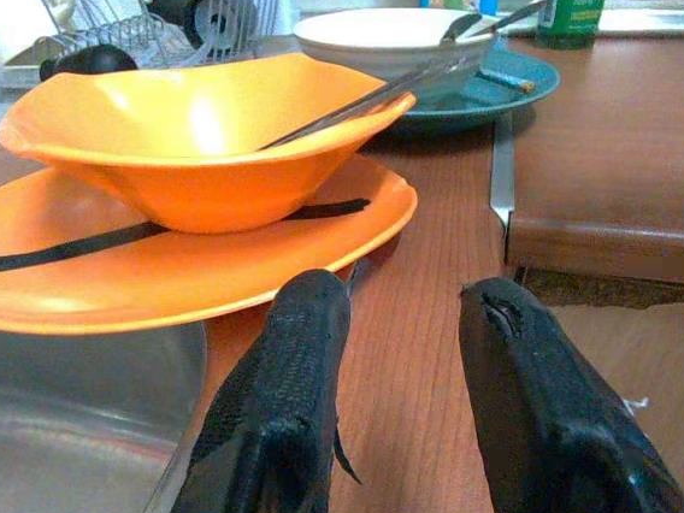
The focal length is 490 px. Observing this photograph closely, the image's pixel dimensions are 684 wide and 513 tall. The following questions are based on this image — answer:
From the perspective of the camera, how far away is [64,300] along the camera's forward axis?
18.2cm

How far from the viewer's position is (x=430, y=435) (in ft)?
0.480

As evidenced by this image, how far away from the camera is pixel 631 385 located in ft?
1.108

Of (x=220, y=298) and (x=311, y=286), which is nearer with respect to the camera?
(x=311, y=286)

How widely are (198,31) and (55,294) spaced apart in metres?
0.406

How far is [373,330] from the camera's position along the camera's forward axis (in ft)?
0.604

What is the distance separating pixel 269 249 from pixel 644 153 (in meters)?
0.258

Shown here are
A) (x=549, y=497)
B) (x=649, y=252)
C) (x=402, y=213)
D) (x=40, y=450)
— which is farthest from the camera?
(x=40, y=450)

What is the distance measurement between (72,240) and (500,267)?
19.8 cm

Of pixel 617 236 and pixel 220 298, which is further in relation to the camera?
pixel 617 236

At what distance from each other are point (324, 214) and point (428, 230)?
0.169 ft

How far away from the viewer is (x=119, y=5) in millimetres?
681

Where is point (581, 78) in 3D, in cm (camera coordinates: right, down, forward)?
(22.8, -16.9, 45.0)

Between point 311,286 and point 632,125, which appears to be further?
point 632,125

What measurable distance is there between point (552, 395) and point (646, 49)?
0.630m

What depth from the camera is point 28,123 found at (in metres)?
0.215

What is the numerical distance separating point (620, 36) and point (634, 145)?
37.0 centimetres

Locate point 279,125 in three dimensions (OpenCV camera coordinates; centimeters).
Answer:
(-3.6, -7.8, 29.2)

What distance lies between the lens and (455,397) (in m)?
0.157

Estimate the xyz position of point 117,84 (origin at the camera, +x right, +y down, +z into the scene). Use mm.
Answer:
(-126, -97, 277)

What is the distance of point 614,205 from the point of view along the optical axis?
264mm

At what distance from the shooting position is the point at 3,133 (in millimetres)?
189

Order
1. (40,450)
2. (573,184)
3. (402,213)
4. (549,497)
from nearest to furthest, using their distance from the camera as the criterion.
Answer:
(549,497) → (402,213) → (573,184) → (40,450)
